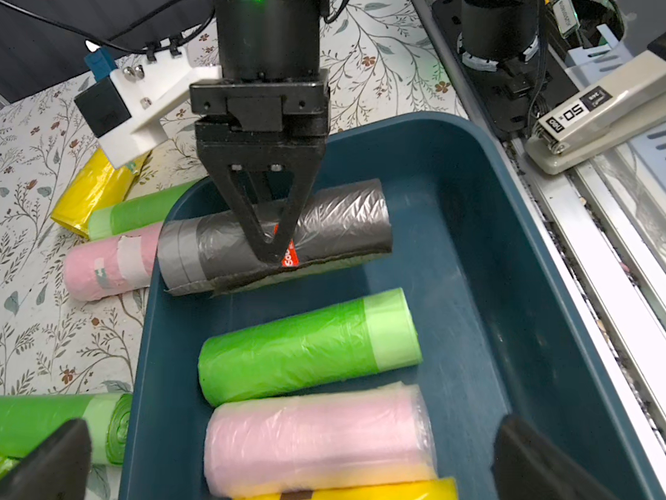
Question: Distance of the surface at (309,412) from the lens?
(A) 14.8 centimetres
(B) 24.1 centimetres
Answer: (B) 24.1 centimetres

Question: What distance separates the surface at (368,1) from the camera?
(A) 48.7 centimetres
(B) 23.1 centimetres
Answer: (A) 48.7 centimetres

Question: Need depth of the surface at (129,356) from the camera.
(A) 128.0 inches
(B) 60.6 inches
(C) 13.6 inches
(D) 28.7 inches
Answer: (C) 13.6 inches

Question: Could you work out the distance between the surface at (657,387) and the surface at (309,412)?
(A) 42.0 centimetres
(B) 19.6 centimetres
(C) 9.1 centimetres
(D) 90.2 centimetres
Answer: (B) 19.6 centimetres

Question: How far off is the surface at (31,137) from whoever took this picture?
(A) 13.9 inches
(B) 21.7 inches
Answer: (B) 21.7 inches

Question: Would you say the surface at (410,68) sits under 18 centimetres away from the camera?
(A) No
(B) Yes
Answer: (A) No

